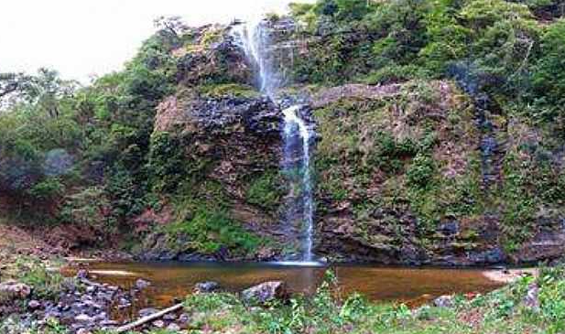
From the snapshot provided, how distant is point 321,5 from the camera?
127 ft

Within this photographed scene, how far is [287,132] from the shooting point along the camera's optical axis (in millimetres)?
29446

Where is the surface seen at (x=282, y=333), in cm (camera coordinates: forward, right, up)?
(1002, 0, -279)

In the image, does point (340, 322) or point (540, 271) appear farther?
point (540, 271)

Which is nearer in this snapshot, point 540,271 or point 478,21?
point 540,271

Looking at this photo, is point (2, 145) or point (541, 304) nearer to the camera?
point (541, 304)

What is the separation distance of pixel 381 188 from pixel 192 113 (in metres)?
11.2

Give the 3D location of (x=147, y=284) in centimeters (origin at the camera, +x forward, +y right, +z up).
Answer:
(1867, -416, -363)

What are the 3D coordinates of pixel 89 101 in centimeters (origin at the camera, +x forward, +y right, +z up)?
(3728, -1195, 409)

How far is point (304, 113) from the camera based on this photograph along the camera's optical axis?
30.4 meters

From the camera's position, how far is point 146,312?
14.3 meters

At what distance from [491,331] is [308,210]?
18496 mm

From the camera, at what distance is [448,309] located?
37.8 ft

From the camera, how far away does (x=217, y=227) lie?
94.9 feet

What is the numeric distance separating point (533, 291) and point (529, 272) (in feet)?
28.4

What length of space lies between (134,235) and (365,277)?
598 inches

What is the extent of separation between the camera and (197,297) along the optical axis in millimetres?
14243

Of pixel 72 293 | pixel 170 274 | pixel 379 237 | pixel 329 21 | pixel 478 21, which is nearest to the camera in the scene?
pixel 72 293

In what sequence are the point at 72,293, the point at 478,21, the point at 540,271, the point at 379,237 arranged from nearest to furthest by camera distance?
the point at 540,271 < the point at 72,293 < the point at 379,237 < the point at 478,21

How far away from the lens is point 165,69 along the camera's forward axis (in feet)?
121

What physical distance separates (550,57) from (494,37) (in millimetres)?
3623

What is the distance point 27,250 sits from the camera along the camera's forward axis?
1066 inches

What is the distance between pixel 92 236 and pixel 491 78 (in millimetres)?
21366
